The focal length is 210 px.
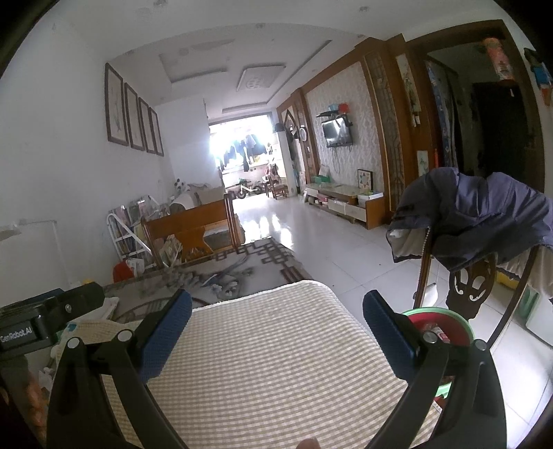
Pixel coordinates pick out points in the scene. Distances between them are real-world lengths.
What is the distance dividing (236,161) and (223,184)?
1.634 metres

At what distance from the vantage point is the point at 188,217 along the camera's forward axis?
83.6 centimetres

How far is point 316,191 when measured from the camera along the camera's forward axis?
3.712 metres

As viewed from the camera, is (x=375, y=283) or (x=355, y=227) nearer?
(x=375, y=283)

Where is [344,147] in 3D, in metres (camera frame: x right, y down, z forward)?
(1.080, -1.367, 3.083)

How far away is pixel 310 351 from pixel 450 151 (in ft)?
8.005

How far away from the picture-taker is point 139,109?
1.779 metres

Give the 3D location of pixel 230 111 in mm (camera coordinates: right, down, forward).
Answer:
(-1081, -2847, 4332)

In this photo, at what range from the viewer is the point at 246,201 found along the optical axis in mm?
5427

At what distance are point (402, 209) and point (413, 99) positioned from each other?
1901mm

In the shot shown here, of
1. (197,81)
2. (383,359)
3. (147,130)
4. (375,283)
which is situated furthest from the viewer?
(197,81)

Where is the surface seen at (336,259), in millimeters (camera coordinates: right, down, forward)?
(602, 271, 2064)

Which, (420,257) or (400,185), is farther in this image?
(400,185)

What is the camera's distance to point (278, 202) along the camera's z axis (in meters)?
5.040

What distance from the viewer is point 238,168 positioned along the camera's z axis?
211.74 inches

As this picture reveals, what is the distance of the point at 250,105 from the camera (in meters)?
4.378

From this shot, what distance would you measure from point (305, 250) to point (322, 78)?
2858 mm

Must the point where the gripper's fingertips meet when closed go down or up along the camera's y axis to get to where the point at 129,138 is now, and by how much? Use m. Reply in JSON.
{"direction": "up", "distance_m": 0.922}

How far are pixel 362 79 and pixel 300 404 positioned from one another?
3.106 meters

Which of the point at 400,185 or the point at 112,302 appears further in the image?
the point at 400,185

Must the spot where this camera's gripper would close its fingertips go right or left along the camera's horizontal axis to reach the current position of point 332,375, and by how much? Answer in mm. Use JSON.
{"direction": "right", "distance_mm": 85}

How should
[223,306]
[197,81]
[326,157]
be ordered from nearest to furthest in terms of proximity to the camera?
1. [223,306]
2. [197,81]
3. [326,157]

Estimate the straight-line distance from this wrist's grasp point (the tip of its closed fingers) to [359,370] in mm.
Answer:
256

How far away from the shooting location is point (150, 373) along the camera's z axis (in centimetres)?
5.8

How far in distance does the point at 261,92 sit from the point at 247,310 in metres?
4.367

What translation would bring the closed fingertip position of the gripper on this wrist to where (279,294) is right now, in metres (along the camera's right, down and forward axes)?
(0.005, 0.114, 0.373)

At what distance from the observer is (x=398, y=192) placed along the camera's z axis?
2226mm
